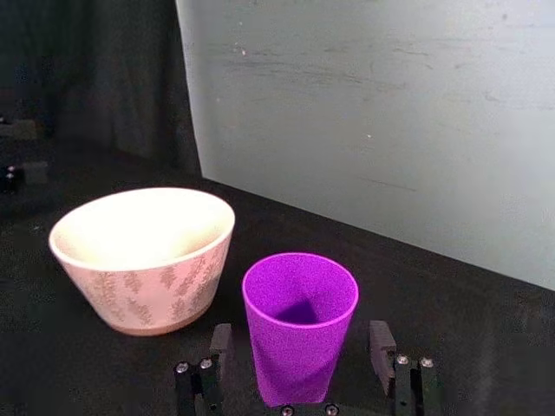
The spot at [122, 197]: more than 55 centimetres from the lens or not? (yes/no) No
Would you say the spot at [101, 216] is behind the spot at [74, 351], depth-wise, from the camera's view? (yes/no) Yes
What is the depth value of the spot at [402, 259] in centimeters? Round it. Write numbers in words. Thirty-six centimetres
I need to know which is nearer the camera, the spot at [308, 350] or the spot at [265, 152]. The spot at [308, 350]
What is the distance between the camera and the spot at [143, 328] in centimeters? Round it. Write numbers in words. Twenty-five centimetres
